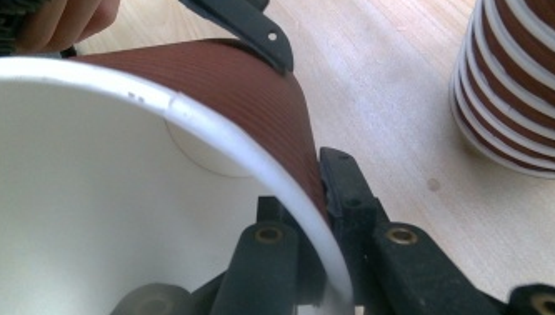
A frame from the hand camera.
Guess how far the spot at pixel <305, 277> is from the lens.
7.7 centimeters

Guess how far the spot at pixel <194, 2> is from the lens.
10.5 centimeters

Guess how far the spot at pixel <97, 9> is from the lens.
15.5 centimeters

